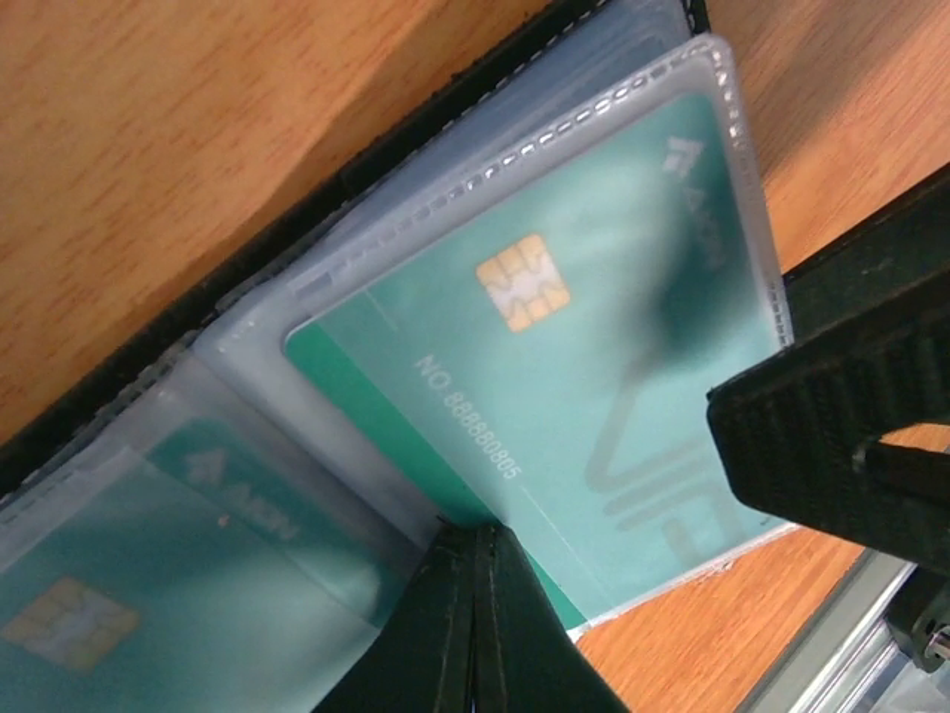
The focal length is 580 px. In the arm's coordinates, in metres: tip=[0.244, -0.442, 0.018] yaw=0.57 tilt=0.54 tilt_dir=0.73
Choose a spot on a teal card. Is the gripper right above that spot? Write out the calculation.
Teal card: at (593, 401)
Where the gripper would land: (457, 537)
Offset right in the picture ≈ 0.012 m
Offset up in the picture ≈ 0.032 m
Picture right, in the arm's axes = (cos(yaw), sin(yaw)) = (cos(0.57), sin(0.57)) = (0.842, 0.540)
Picture up, in the arm's axes = (-sin(yaw), cos(yaw)) = (-0.540, 0.842)
Move = offset right × picture right + offset up × picture up = 0.012 × (0.842, 0.540) + 0.032 × (-0.540, 0.842) = (-0.007, 0.033) m
New position = tip + move = (0.244, -0.442) + (-0.007, 0.033) = (0.237, -0.409) m
Distance to move = √((-0.007)² + 0.033²) = 0.034 m
Lined up (within 0.02 m)? 0.034 ≥ 0.02, so no
